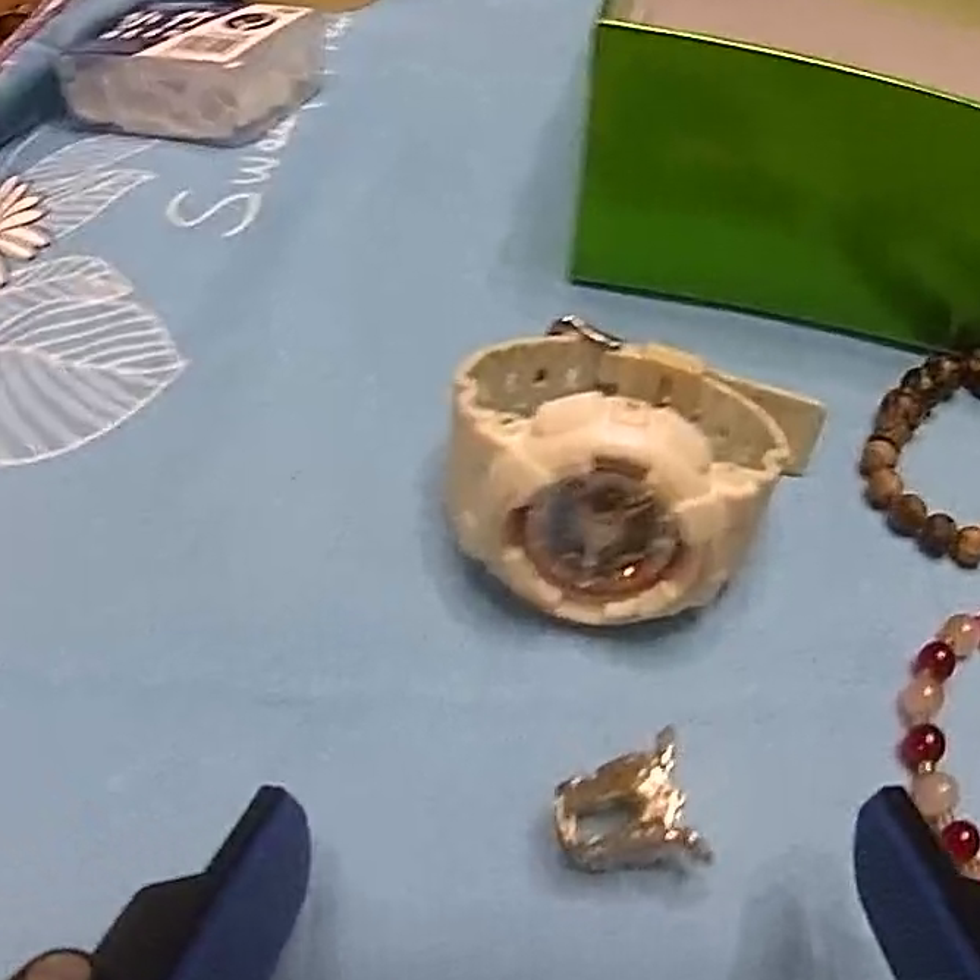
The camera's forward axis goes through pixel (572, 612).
Give three numbers, x, y, z, in centimeters: the position of the cream watch relative to the camera, with axes x right, y down, z forward. (0.6, -1.3, 14.1)
Measured from the camera, what are the coordinates of the small charm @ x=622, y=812 along x right, y down, z forward? Please use centimeters. (0.7, 4.0, 14.0)
